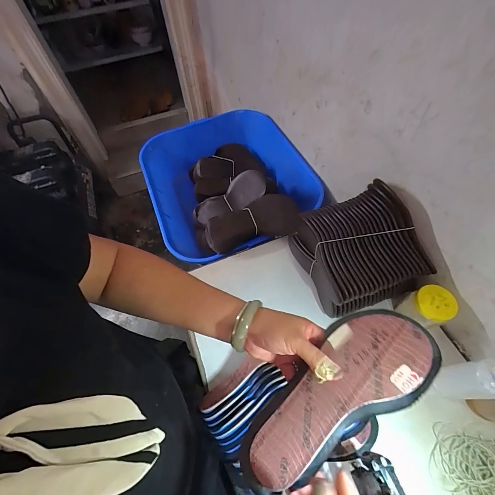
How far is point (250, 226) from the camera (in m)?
0.673
